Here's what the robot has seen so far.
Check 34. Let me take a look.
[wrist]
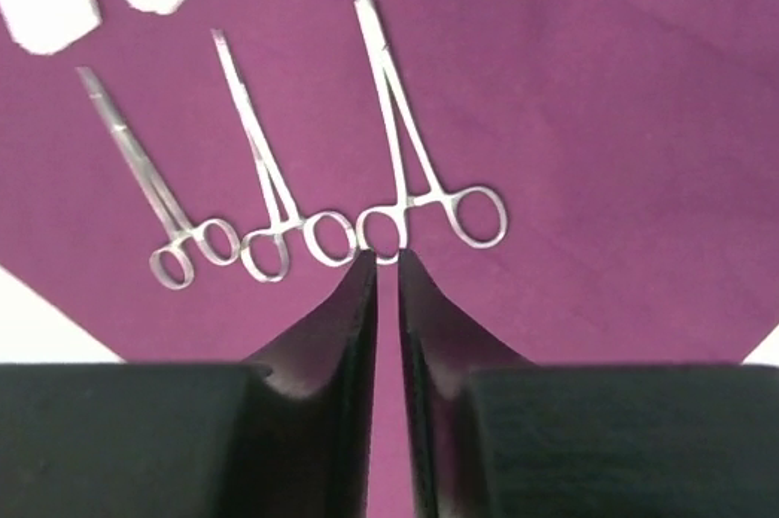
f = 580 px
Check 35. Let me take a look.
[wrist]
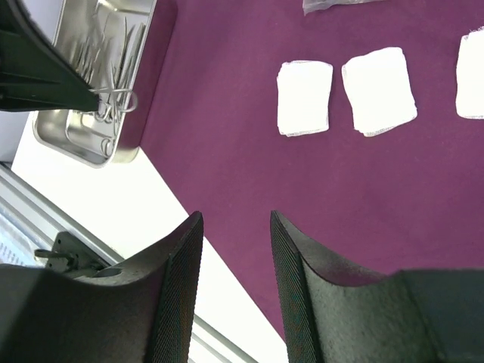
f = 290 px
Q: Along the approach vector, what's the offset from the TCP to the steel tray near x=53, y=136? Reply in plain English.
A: About 23.2 cm.
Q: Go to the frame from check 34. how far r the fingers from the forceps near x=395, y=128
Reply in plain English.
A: 11.9 cm, roughly.
